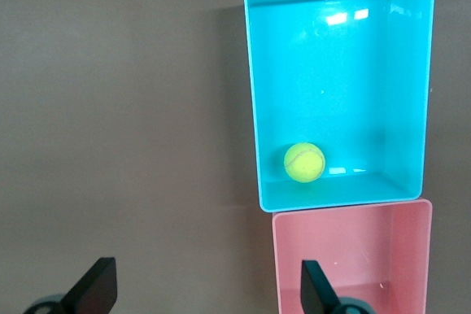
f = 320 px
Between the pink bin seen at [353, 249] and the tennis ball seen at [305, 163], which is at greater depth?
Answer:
It would be the pink bin.
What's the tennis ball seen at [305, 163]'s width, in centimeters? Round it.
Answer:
Somewhere near 6 cm.
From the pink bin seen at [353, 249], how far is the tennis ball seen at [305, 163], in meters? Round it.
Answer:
About 0.23 m apart.
